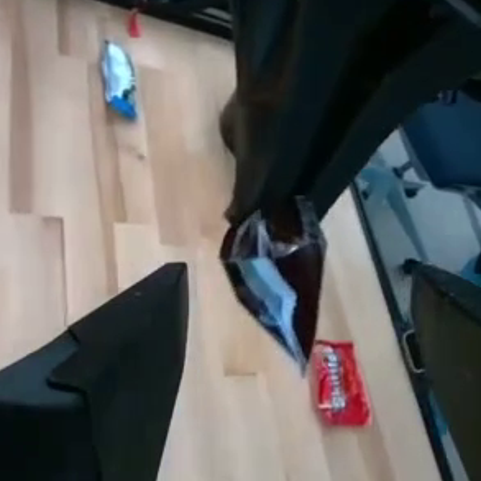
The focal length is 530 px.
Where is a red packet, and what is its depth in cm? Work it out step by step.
Location: (342, 403)
Edges: (333, 341), (345, 426)
Size in pixels = sqrt((345 - 333)**2 + (426 - 341)**2) = 86 px
Actual size ~ 7.7 cm
Distance = focal length * actual size / size in pixels = 530 * 7.7 / 86 = 47.5 cm
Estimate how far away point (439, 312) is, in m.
0.092
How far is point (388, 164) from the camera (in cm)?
198.2
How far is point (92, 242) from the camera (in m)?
0.452
